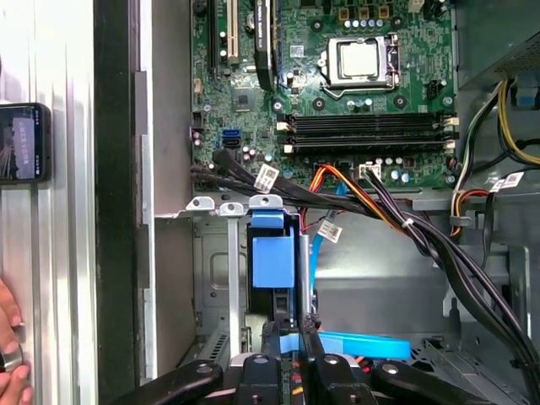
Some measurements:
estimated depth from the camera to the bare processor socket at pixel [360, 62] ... 31 centimeters
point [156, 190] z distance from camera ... 21 centimeters
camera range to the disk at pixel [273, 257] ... 17 centimeters
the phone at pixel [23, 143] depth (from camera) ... 33 centimeters
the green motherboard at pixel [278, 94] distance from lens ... 31 centimeters
